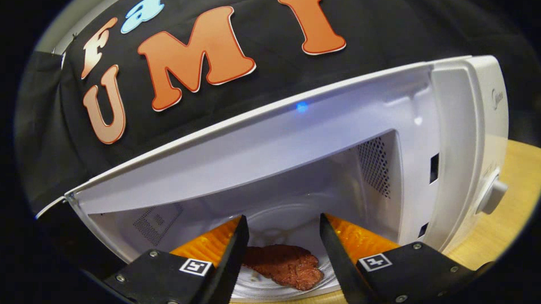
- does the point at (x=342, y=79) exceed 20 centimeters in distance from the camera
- yes
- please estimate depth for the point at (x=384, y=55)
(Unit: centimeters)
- It's roughly 44.6 centimeters from the lens.
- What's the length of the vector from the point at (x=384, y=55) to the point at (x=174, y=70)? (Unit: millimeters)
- It's about 700 millimeters.
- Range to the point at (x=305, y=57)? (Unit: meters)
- Around 0.455 meters.
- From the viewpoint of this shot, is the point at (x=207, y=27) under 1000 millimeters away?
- yes
